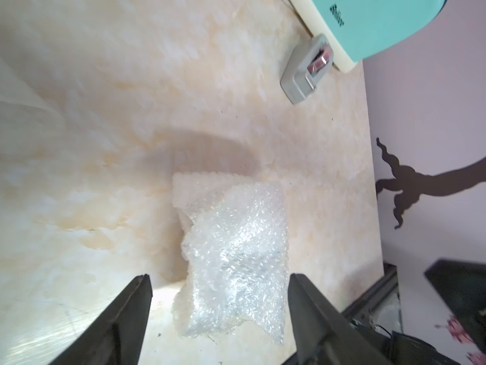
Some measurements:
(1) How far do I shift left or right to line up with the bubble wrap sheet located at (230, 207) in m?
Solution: right 0.013
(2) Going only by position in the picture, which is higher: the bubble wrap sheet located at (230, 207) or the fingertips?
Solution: the bubble wrap sheet located at (230, 207)
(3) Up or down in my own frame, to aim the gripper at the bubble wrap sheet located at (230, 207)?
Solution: down
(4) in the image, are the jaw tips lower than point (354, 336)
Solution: no
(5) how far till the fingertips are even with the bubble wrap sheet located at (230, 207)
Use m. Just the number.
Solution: 0.093
